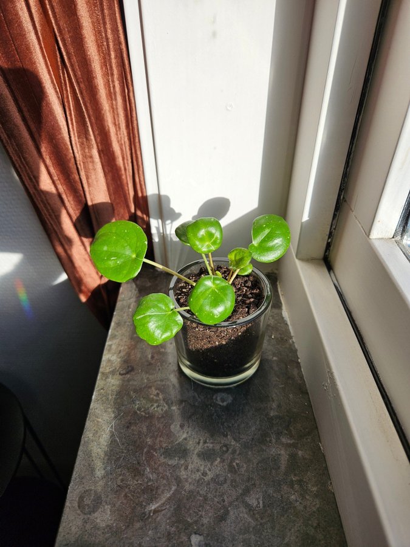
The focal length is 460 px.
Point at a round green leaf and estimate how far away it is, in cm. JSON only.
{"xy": [119, 250], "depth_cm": 34.9}
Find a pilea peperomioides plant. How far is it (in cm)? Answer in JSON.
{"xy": [206, 291], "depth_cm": 33.0}
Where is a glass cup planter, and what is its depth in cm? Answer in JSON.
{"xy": [222, 340], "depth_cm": 37.6}
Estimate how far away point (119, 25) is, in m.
0.37
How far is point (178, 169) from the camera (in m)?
0.44
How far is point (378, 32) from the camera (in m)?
0.33
